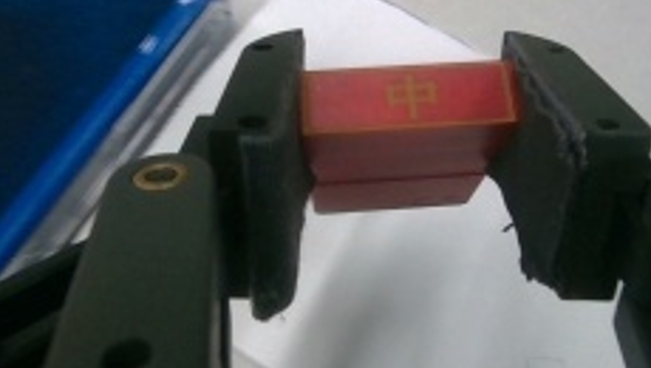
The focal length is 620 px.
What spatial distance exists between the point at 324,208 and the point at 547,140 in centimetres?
5.0

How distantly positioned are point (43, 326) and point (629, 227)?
74mm

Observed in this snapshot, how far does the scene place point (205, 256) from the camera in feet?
0.215

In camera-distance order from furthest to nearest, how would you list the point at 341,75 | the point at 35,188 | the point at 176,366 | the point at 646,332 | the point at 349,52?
the point at 349,52, the point at 35,188, the point at 341,75, the point at 646,332, the point at 176,366

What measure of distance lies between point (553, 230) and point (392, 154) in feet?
0.097

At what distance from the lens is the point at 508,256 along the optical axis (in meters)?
0.162

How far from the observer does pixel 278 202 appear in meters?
0.084

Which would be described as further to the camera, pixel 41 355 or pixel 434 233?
pixel 434 233

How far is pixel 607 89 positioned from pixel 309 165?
48mm

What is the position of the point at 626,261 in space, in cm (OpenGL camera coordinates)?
(4.1, -1.1, -8.2)

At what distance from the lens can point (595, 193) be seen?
0.080m

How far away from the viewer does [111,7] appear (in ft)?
0.548

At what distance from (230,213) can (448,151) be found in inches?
1.58

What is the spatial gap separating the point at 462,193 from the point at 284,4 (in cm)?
9.3

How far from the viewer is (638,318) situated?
7.8cm

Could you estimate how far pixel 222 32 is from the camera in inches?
7.11

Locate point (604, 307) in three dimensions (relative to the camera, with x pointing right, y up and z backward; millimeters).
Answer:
(73, -32, -158)

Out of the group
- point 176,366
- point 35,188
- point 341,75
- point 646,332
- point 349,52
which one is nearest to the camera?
point 176,366

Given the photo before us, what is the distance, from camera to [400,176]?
0.111m

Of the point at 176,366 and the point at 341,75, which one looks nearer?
the point at 176,366

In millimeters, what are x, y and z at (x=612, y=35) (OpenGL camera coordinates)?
(91, 47, -187)

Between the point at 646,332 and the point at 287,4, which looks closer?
the point at 646,332

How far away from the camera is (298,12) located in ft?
0.601
